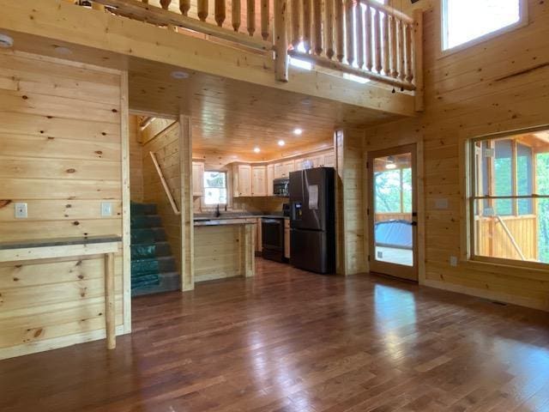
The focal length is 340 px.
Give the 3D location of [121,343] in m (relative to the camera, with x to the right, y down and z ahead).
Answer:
(-1.29, 1.16, 2.82)

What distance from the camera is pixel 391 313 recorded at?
348 centimetres

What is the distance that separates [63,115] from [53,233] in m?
0.99

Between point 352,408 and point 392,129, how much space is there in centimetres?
412

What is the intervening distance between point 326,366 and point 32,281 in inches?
93.9

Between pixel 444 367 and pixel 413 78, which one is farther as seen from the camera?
pixel 413 78

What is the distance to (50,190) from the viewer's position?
277 cm

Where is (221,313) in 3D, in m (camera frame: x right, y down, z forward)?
(-0.56, 1.14, 3.55)

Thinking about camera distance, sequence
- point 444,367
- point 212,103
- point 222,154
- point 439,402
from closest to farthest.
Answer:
point 439,402 < point 444,367 < point 212,103 < point 222,154

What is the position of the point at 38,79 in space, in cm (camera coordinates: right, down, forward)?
(-191, -102, 271)

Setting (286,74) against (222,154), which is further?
(222,154)

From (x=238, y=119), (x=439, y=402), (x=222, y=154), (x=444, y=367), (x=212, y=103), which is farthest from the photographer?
(x=222, y=154)

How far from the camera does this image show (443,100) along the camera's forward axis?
4395 millimetres

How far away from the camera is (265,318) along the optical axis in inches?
133

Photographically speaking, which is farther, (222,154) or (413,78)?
(222,154)

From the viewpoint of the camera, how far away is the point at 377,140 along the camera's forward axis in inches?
209

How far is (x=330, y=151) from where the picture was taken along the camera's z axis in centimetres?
628

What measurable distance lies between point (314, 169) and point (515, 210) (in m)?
2.82

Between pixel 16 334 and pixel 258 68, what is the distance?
3071 millimetres

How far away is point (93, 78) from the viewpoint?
2.93 meters

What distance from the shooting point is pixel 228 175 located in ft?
26.8

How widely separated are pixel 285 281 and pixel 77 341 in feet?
9.36

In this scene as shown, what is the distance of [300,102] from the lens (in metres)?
3.94
